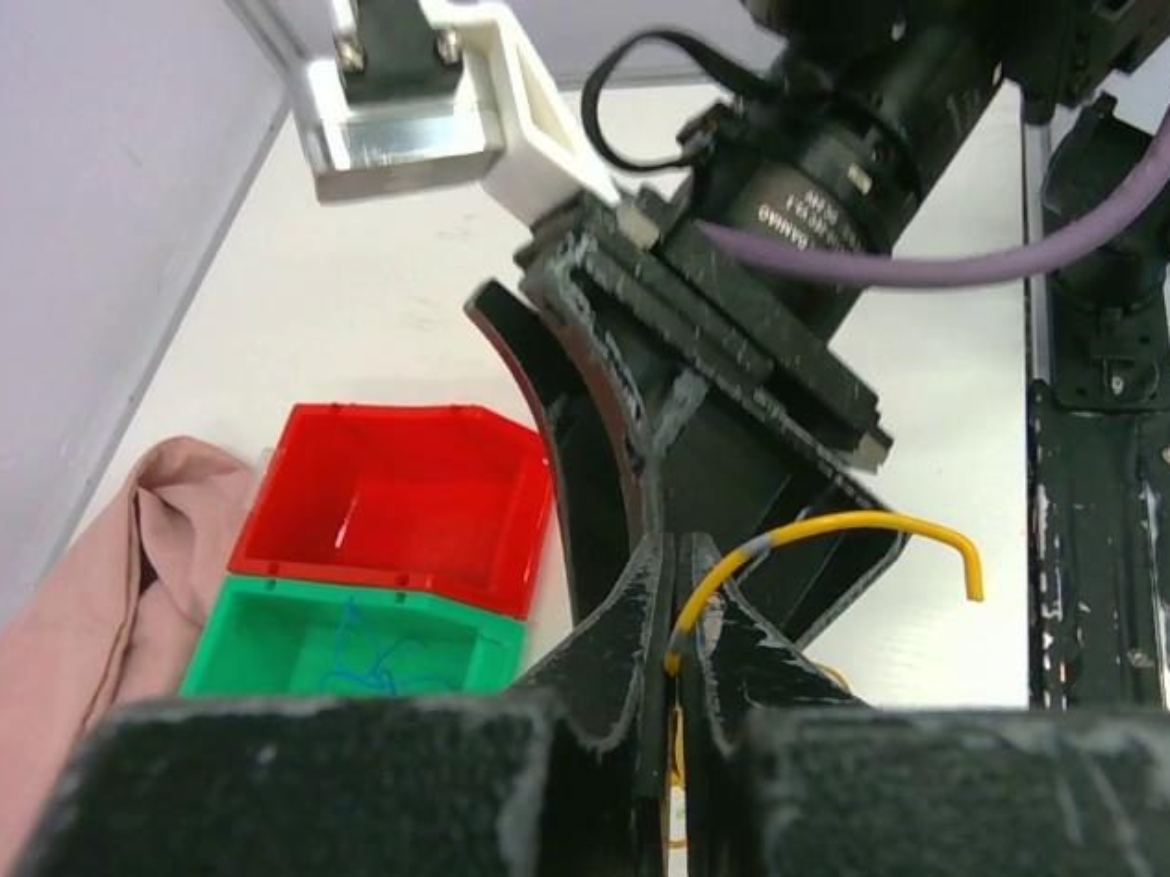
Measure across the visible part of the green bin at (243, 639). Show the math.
True span: about 18.7 cm
Edges: (202, 635), (522, 635)
Apparent span = 522 - 202 = 320 px
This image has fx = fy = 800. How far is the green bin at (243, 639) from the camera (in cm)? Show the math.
Depth = focal length * true span / apparent span = 800 * 18.7 / 320 = 46.8 cm
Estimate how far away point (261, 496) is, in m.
0.504
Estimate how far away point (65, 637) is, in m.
0.515
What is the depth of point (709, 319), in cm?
15.8
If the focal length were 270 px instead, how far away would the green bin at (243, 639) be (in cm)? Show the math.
Depth = focal length * true span / apparent span = 270 * 18.7 / 320 = 15.8 cm
